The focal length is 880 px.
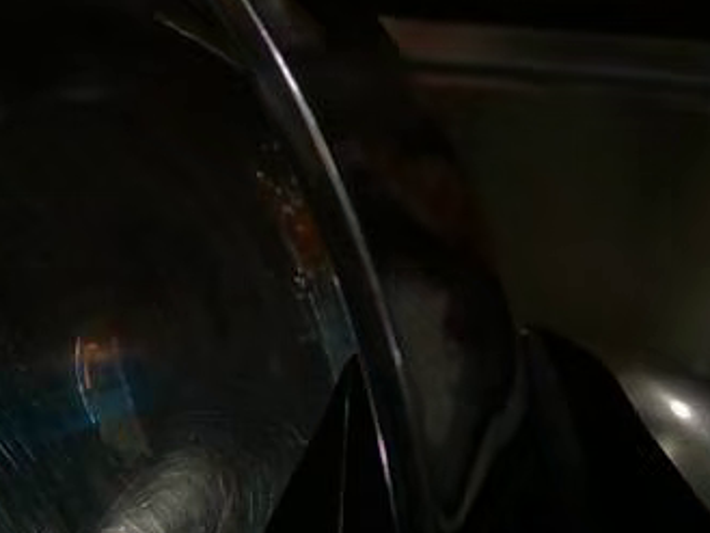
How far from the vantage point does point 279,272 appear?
4.52 inches

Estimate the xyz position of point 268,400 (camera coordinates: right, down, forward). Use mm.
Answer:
(-12, 18, 121)

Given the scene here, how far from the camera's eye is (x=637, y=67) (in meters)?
0.396

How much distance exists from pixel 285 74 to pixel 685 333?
16.30 inches

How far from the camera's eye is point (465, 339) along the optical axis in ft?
0.244

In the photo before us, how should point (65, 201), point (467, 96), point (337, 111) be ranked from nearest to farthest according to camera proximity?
point (337, 111) → point (65, 201) → point (467, 96)

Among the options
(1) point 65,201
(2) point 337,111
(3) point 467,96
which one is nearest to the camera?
(2) point 337,111

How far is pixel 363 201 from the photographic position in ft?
0.222

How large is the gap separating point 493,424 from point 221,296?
58 millimetres

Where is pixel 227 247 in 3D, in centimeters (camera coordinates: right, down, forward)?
(-1.8, -0.3, 12.0)

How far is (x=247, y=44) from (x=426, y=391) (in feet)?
0.101

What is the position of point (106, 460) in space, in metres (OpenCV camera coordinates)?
(-0.040, 0.031, 0.142)

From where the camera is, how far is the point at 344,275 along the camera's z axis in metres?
0.069

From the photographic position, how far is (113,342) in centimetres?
13.7

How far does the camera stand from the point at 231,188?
0.382ft

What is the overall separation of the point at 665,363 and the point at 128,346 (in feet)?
1.211

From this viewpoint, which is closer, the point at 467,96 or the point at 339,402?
the point at 339,402

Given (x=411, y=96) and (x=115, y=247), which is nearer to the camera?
(x=411, y=96)

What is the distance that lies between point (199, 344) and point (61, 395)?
0.106 feet

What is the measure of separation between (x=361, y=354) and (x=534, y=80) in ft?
1.121

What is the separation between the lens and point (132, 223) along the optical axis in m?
0.130

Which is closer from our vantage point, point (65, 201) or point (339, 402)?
point (339, 402)

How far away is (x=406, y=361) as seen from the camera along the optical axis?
2.70 inches
